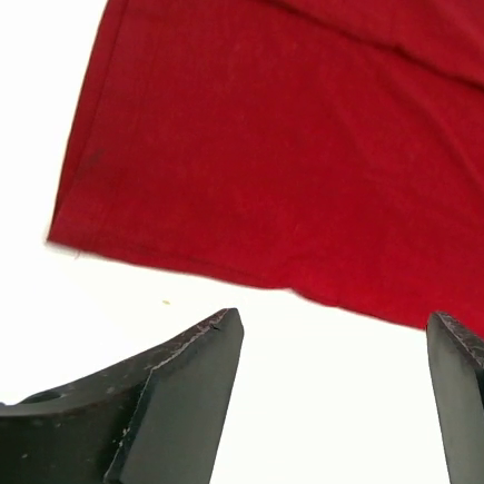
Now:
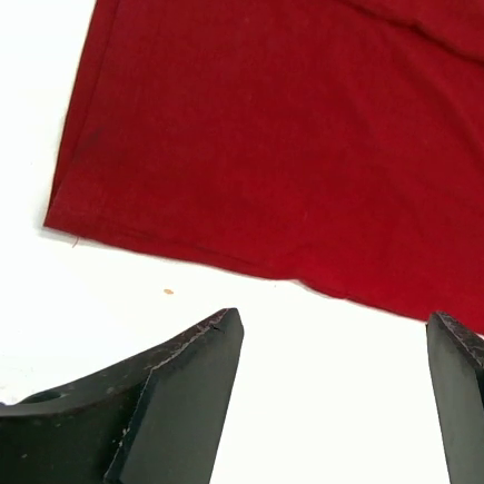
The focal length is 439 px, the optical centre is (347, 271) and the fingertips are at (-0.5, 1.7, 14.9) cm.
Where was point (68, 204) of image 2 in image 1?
[71, 220]
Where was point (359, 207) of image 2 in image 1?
[349, 219]
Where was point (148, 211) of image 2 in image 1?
[146, 226]
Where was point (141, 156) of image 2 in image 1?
[140, 174]
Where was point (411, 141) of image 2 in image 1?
[397, 156]
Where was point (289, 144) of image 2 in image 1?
[280, 160]
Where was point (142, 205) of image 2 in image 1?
[141, 220]
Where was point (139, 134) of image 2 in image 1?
[137, 154]
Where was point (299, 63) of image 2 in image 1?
[288, 85]
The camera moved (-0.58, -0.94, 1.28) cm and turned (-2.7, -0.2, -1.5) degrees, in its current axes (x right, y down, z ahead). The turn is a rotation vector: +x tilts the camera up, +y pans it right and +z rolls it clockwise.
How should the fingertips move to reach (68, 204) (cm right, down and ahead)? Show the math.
Same point in image 1: (71, 220)
Lens distortion: small
With the camera's turn undone = (71, 220) rotated by (2.7, 0.2, 1.5) degrees = (73, 192)
Disparity in y = 192 − 204 = -12 px
Pixels from centre = 192 − 271 = -79 px
Depth = (focal length × move down − pixels from centre × move ahead) ÷ disparity = (439 × (-0.94) − (-79) × 1.28) ÷ (-12) = (-412.66 − (-101.12)) ÷ (-12) = -311.54 ÷ (-12) = 26.0 cm
Right of the camera ≈ -16.8 cm
Down from the camera ≈ -4.0 cm
Offset = (right, down, depth) − fingertips = (-16.8, -4.0, 26.0) − (-0.5, 1.7, 14.9) = (-16.3, -5.7, 11.1) cm
Is that point where the fingertips would close? no
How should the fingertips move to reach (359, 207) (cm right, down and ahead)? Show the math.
Same point in image 1: (349, 219)
Lens distortion: small
With the camera's turn undone = (349, 219) rotated by (2.7, 0.2, 1.5) degrees = (352, 198)
Disparity in y = 198 − 207 = -9 px, too small to triangulate
Estimated depth ≈ 34.2 cm
Right of the camera = (x − centre x) × depth ÷ focal length = (359 − 347) × 34.2 ÷ 439 = 0.9 cm
Down from the camera = (y − centre y) × depth ÷ focal length = (207 − 271) × 34.2 ÷ 439 = -5.0 cm
Offset = (right, down, depth) − fingertips = (0.9, -5.0, 34.2) − (-0.5, 1.7, 14.9) = (1.4, -6.7, 19.3) cm
Is that point where the fingertips would close? no
